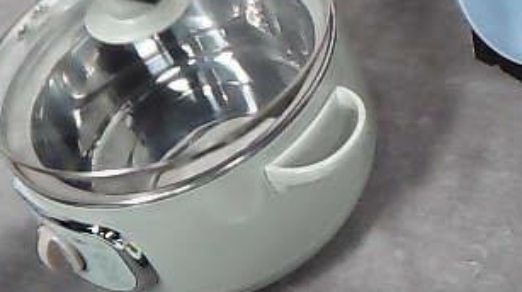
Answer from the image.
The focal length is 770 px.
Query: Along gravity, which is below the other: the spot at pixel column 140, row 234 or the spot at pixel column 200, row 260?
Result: spot at pixel column 200, row 260
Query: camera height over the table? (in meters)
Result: 0.442
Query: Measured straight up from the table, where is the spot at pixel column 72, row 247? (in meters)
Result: 0.096
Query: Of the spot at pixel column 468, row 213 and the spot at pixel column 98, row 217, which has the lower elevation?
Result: spot at pixel column 468, row 213
